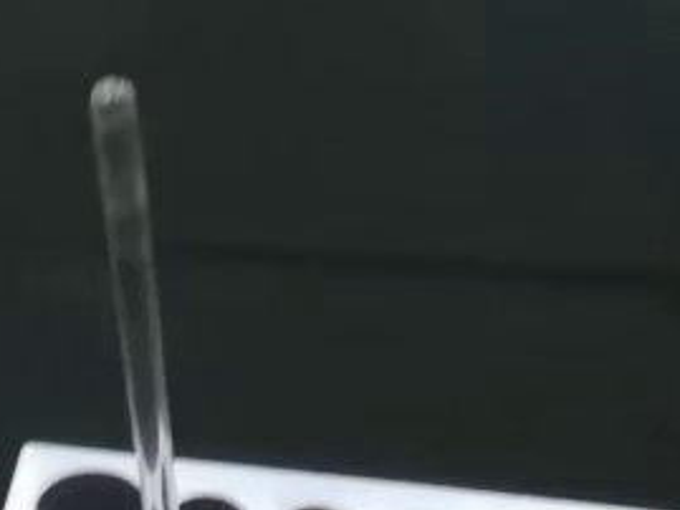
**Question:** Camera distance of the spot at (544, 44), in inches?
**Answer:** 29.1 in

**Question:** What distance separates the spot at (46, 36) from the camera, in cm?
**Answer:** 72.3 cm

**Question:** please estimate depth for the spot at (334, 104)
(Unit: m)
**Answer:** 0.693 m

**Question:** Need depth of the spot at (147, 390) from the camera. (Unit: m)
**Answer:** 0.314 m

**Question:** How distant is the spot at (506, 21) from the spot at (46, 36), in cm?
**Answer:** 21.9 cm

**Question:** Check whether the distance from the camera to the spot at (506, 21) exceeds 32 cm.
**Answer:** yes

